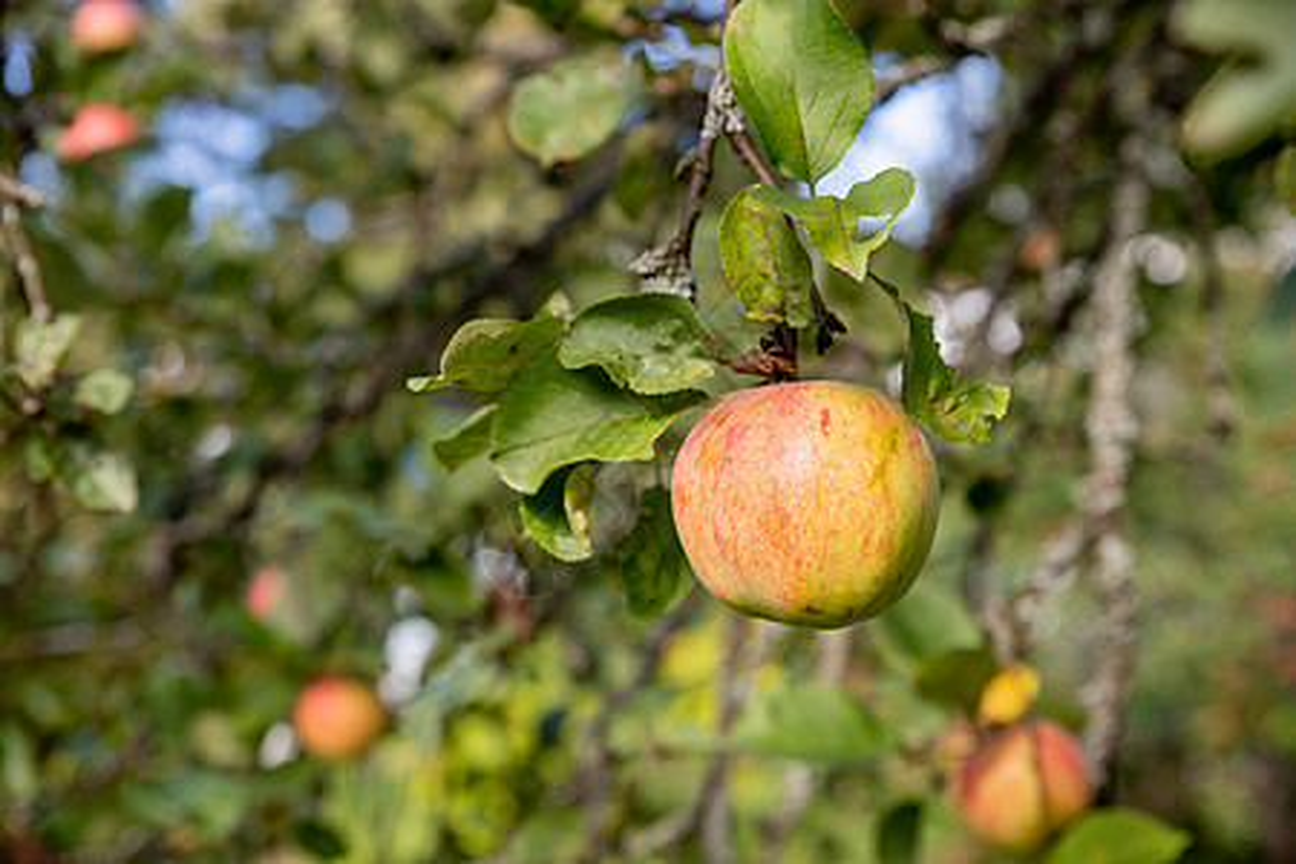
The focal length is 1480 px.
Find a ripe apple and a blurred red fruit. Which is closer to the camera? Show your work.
Ripe apple: pixel (807, 502), depth ≈ 42.2 cm
Blurred red fruit: pixel (1023, 784), depth ≈ 68.9 cm
Comparison: 42.2 < 68.9
Answer: ripe apple
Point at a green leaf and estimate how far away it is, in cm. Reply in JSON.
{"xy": [574, 421], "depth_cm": 43.7}
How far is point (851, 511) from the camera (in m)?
0.42
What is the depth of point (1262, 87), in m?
0.30
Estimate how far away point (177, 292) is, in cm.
91.7
